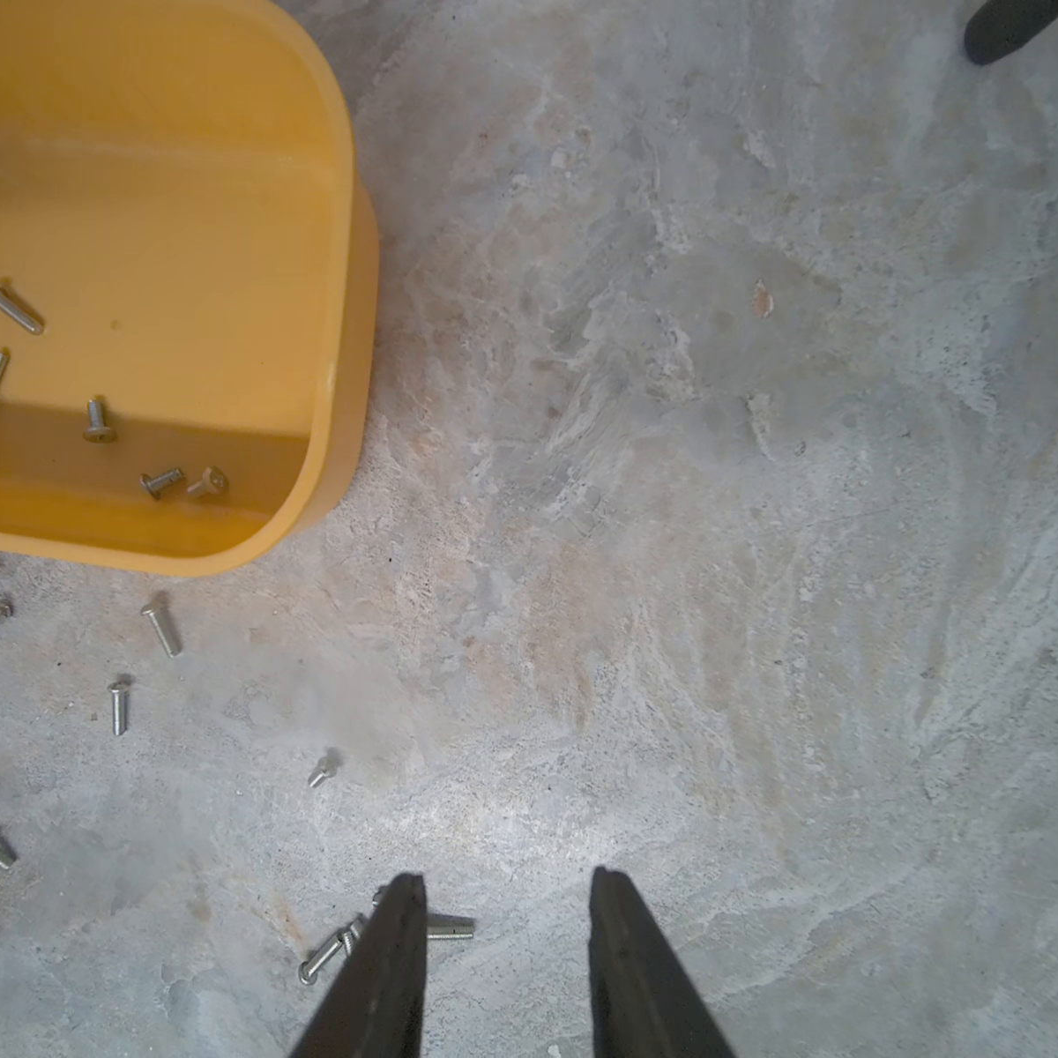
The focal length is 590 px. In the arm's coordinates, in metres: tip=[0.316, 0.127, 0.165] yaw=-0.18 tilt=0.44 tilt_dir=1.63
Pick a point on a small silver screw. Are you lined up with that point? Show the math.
Small silver screw: at (101, 431)
Spot straight below the gripper: (552, 677)
Gap right in the picture: about -0.193 m
Gap up in the picture: about 0.096 m
Picture right, in the arm's axes = (cos(yaw), sin(yaw)) = (cos(-0.18), sin(-0.18)) = (0.984, -0.179)
Picture up, in the arm's axes = (-sin(yaw), cos(yaw)) = (0.179, 0.984)
Move = gap right * picture right + gap up * picture up = -0.193 * (0.984, -0.179) + 0.096 * (0.179, 0.984) = (-0.173, 0.129) m
Goal = tip + move = (0.316, 0.127) + (-0.173, 0.129) = (0.143, 0.256) m
Length of the move = sqrt((-0.173)^2 + 0.129^2) = 0.216 m
Lined up (within 0.02 m)? 0.216 >= 0.02, so no
